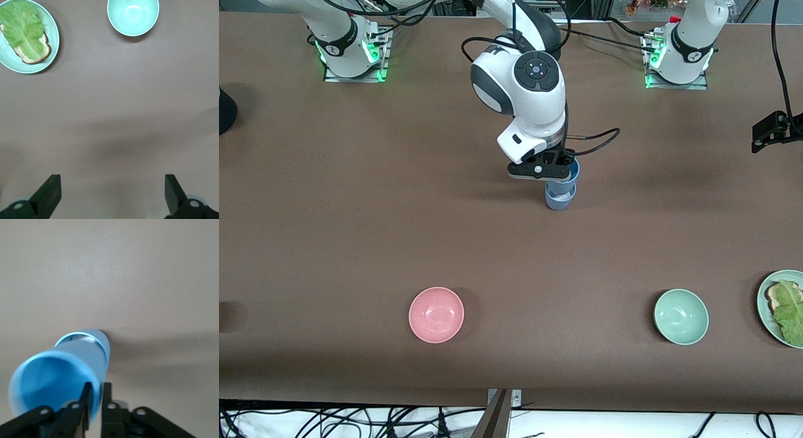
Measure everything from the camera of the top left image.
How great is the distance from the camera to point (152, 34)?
512mm

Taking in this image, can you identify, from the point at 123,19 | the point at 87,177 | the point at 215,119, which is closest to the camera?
the point at 123,19

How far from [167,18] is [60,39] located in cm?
31.8

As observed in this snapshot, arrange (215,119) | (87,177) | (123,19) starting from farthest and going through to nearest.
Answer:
(87,177) > (215,119) > (123,19)

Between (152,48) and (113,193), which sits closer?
(152,48)

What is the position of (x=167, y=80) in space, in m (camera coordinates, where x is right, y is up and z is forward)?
(0.178, 0.089, 0.532)

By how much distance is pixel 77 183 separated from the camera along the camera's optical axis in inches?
24.54

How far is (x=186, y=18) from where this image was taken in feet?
1.626

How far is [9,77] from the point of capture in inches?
22.58

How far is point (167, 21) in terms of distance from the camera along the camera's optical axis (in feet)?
1.646

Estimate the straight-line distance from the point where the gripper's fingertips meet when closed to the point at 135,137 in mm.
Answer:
420

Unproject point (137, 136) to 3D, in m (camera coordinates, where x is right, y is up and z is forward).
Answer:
(0.093, -0.089, 0.573)

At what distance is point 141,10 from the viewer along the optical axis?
49.9 centimetres

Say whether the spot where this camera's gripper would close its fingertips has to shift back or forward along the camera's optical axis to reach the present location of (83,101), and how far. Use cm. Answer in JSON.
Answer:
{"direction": "forward", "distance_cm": 40.4}

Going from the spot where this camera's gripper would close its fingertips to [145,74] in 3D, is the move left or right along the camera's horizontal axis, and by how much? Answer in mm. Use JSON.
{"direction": "right", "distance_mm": 106}

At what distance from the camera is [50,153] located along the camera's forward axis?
2.003 feet

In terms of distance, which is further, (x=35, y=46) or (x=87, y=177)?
(x=87, y=177)

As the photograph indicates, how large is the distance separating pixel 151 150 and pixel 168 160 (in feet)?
0.226

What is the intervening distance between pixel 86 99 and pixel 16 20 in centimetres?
29.0

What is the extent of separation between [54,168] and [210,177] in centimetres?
54.0

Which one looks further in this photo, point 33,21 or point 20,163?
point 20,163

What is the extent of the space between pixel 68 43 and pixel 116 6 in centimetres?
17.0

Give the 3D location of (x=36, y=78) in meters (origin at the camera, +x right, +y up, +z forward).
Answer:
(-0.225, 0.096, 0.566)

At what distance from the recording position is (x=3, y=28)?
52.9 centimetres

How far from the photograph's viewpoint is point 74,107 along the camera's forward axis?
0.574 m

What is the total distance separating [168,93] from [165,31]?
0.183 m

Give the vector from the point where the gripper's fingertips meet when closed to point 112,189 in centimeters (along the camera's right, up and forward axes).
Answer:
(0.6, -21.9, 45.4)
